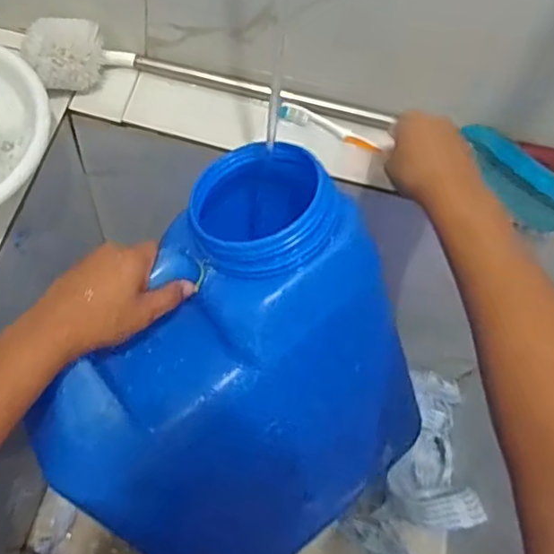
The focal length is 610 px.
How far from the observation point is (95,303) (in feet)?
1.364

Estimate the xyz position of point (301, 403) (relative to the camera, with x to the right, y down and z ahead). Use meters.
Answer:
(0.014, 0.099, 0.542)

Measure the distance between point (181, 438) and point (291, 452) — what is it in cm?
11.6

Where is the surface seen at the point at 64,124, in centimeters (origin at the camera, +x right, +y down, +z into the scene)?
(-21.9, -15.6, 58.4)

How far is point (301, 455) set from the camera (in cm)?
58.2

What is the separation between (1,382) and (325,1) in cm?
39.2

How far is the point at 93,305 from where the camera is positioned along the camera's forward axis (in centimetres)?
41.5

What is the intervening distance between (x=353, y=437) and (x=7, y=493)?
0.459m

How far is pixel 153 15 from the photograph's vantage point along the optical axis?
1.822ft

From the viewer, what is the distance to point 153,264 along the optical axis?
46.4 centimetres

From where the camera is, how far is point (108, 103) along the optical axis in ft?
1.945

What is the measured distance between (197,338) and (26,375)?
0.496 ft

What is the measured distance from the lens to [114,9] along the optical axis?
549mm

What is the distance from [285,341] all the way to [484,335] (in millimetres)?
160

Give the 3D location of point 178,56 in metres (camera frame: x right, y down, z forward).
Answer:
(-0.103, -0.228, 0.598)

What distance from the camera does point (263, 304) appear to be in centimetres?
48.3

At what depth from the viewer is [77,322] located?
0.404 metres
